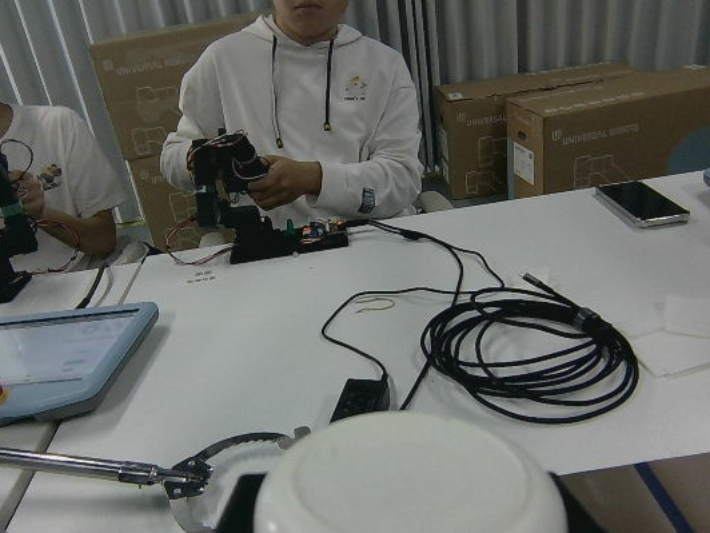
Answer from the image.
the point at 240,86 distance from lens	1.3 m
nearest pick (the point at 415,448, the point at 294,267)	The point at 415,448
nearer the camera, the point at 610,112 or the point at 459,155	The point at 610,112
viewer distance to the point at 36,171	1.2 m
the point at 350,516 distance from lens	0.1 m
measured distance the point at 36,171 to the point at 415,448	1.3 m
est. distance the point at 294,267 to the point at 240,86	0.5 m
